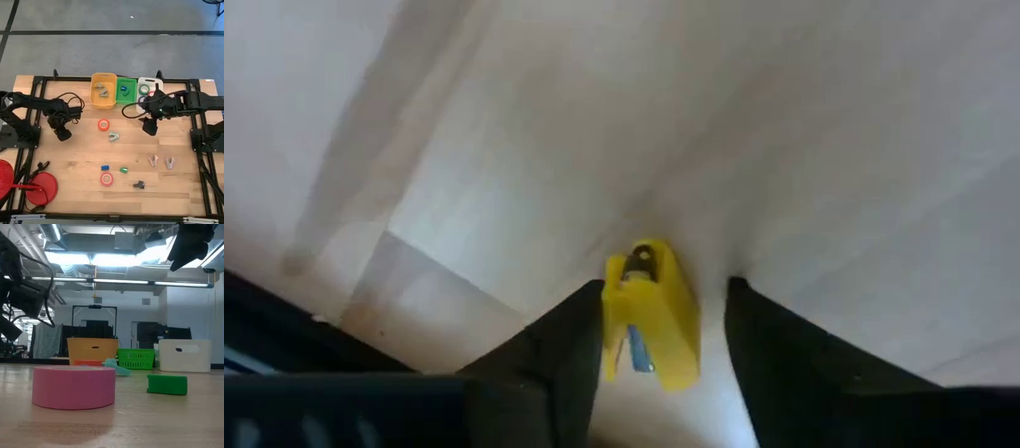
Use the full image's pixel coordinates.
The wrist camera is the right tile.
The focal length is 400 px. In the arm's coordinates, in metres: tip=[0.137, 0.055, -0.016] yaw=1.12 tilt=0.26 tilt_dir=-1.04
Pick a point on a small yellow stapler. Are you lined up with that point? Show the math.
Small yellow stapler: at (649, 313)
Going straight down, the gripper lands at: (663, 298)
Offset right in the image ≈ -0.003 m
Offset up in the image ≈ 0.010 m (as if seen from straight overhead; perspective puts the point's pixel below the landing spot)
Image right, in the arm's axes = (cos(yaw), sin(yaw)) = (cos(1.12), sin(1.12)) = (0.436, 0.900)
Image up, in the arm's axes = (-sin(yaw), cos(yaw)) = (-0.900, 0.436)
Move = offset right × image right + offset up × image up = -0.003 × (0.436, 0.900) + 0.010 × (-0.900, 0.436) = (-0.010, 0.002) m
Target = tip + move = (0.137, 0.055) + (-0.010, 0.002) = (0.127, 0.057) m
Length of the move = √((-0.010)² + 0.002²) = 0.010 m
Lined up (within 0.02 m)? 0.010 < 0.02, so yes
